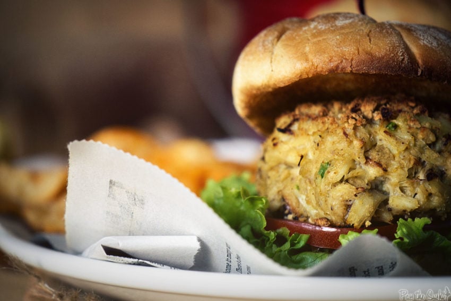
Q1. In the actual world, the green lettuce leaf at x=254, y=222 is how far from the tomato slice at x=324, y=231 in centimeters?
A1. 3.9 cm.

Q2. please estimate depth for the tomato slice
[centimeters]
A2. 27.1 cm.

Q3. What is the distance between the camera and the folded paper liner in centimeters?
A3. 27.1 cm.

